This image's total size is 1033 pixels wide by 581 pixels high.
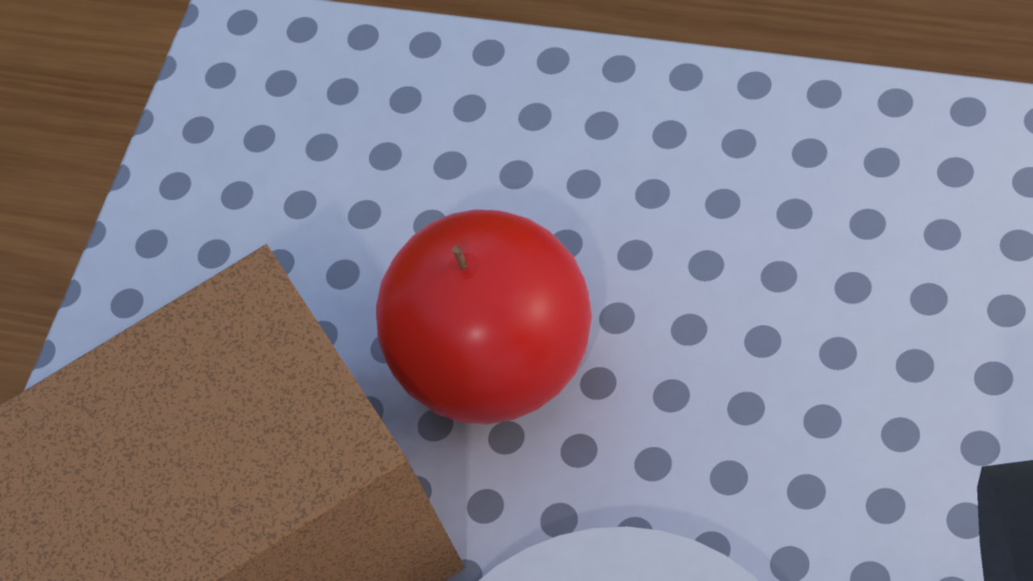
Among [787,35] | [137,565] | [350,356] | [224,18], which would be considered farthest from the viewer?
[787,35]

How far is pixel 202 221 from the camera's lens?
27.65 inches

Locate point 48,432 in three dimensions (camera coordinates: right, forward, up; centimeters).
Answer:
(-13.2, 57.7, -4.0)

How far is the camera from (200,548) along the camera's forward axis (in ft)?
1.804

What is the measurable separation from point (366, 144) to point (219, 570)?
206 millimetres

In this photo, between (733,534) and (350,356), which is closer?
(733,534)

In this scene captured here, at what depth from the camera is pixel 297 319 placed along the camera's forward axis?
0.581 m

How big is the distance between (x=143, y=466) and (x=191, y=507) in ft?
0.067

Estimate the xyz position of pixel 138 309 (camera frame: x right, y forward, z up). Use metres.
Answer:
(-0.128, 0.689, -0.006)

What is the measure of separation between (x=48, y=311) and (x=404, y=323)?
3.743 feet

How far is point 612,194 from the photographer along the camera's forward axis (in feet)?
2.222

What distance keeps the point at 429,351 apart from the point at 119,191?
17.0 centimetres

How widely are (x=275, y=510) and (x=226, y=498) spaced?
15mm

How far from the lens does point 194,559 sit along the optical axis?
21.59 inches

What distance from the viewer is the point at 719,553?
1.907ft

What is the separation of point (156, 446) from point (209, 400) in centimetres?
1.9

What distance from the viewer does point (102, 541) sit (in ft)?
1.825

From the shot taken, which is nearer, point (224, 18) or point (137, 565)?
point (137, 565)

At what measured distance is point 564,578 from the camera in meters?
0.586

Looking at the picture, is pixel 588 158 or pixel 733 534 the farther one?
pixel 588 158

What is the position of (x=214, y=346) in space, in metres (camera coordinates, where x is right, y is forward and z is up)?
(-0.086, 0.581, -0.016)

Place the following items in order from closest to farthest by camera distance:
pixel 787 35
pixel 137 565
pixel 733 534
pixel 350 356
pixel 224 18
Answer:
pixel 137 565 < pixel 733 534 < pixel 350 356 < pixel 224 18 < pixel 787 35

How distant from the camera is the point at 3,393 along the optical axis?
165.6 centimetres
